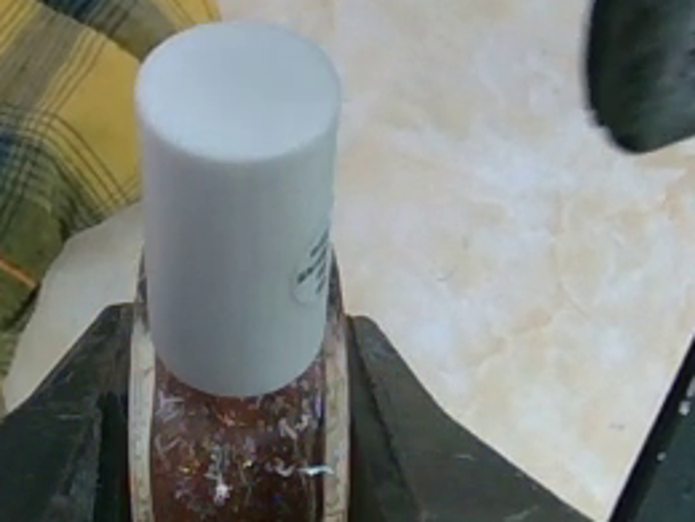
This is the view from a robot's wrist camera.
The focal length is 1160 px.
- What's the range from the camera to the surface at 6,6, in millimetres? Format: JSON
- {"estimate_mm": 356}
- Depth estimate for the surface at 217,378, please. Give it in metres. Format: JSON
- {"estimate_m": 0.101}
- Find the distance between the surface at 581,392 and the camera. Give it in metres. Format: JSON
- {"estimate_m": 0.435}
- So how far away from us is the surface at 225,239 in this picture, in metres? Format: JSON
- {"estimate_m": 0.086}
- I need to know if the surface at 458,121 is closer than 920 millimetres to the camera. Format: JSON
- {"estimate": true}
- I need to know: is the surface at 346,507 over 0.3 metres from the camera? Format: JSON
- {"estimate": false}
